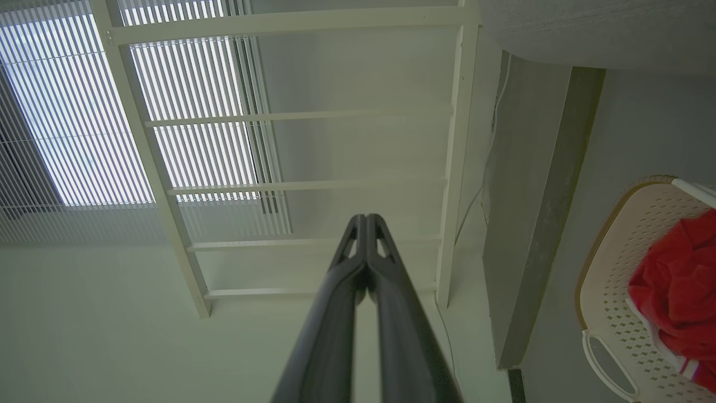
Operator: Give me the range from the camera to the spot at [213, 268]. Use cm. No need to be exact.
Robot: Around 108 cm
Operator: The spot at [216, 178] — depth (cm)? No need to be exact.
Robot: Around 101 cm
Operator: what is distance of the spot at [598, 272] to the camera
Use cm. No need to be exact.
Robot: Around 43 cm
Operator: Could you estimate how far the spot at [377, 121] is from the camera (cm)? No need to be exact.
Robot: Around 96 cm
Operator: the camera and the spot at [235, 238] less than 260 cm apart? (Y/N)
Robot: Y
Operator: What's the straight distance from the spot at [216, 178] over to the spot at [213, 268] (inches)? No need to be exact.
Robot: Around 14 in
